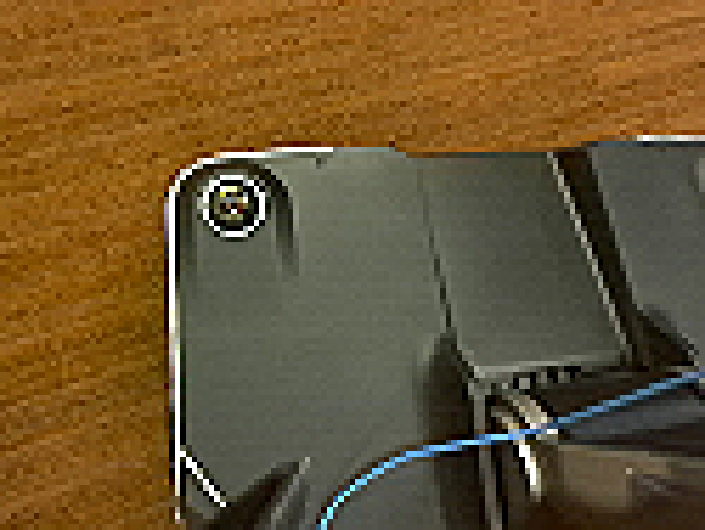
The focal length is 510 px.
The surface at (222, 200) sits 45.2 centimeters from the camera.
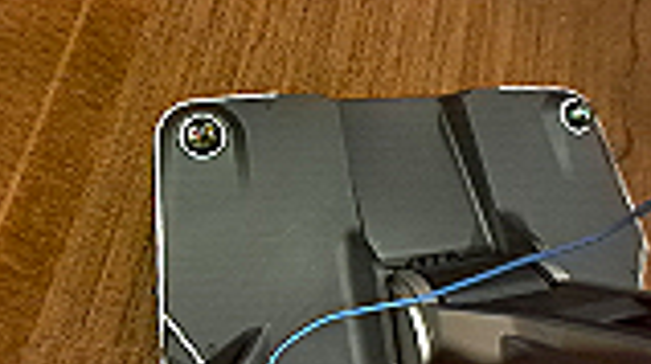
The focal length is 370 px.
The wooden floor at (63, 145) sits 66.4 centimeters from the camera.
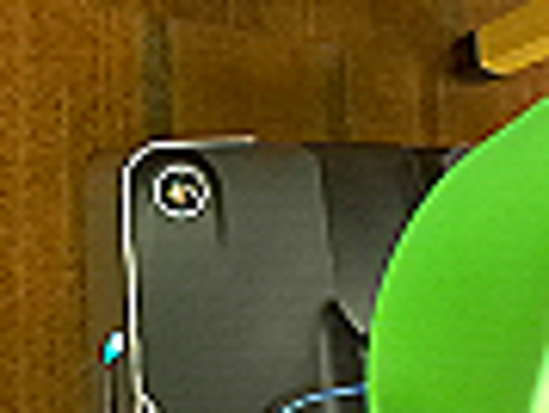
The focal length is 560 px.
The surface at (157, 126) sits 87.5 centimeters from the camera.
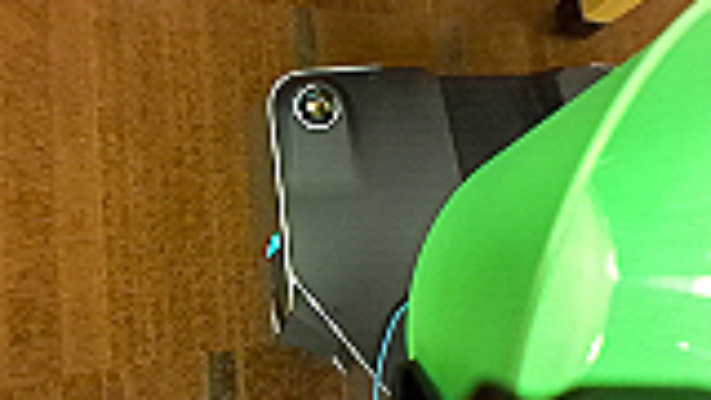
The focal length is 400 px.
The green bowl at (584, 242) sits 17.4 centimeters from the camera.
